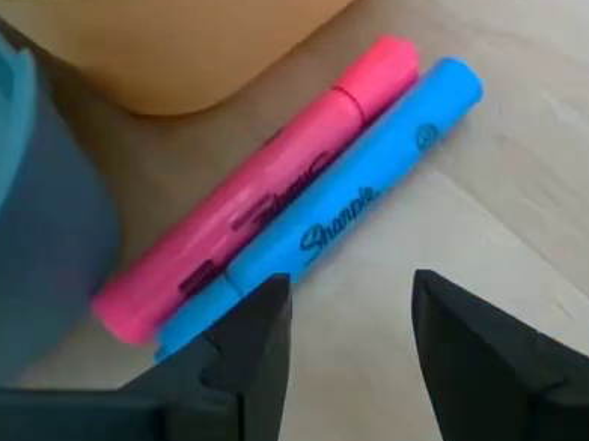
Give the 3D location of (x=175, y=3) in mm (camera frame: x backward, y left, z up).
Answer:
(-101, 25, 46)

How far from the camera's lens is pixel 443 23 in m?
0.170

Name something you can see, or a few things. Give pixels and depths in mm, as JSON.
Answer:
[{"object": "blue marker", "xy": [335, 212], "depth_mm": 139}, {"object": "pink marker", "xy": [267, 181], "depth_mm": 145}]

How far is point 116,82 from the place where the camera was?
0.429 feet

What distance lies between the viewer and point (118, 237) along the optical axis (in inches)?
5.99

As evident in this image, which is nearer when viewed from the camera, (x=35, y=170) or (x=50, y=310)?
(x=35, y=170)

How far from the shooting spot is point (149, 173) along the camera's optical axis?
0.526 ft

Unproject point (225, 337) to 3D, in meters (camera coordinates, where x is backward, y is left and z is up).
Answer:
(-0.073, 0.010, -0.017)

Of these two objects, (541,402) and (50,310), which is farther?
(50,310)

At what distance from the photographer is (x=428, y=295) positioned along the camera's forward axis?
0.300ft

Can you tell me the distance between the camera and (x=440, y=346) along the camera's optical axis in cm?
8.6

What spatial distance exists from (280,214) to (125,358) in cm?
6.3

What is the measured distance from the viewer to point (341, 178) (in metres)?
0.141

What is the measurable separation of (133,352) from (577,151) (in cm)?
15.4

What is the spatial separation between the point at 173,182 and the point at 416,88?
83 mm

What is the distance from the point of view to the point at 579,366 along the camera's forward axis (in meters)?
0.063

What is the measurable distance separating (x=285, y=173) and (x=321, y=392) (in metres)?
0.065

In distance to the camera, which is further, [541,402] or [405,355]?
[405,355]
